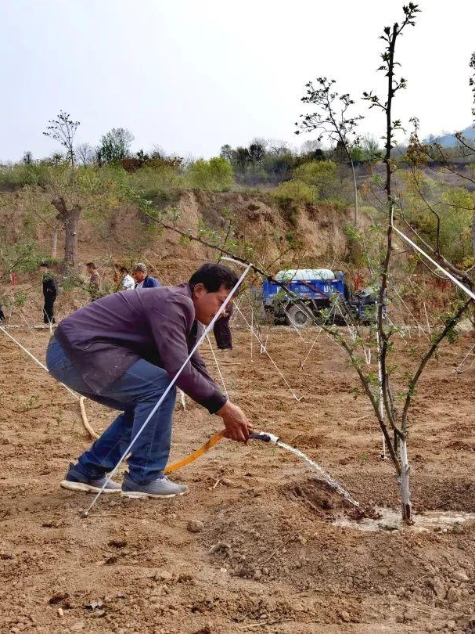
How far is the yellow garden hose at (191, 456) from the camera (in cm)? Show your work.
Opposite edges: (165, 474), (223, 435)
Real size: about 37.8 cm
Size in the image = sqrt((223 - 165)^2 + (474 - 435)^2) = 70 px
Focal length: about 660 px
Distance from the camera = focal length * real size / size in the image = 660 * 37.8 / 70 = 356.4 cm
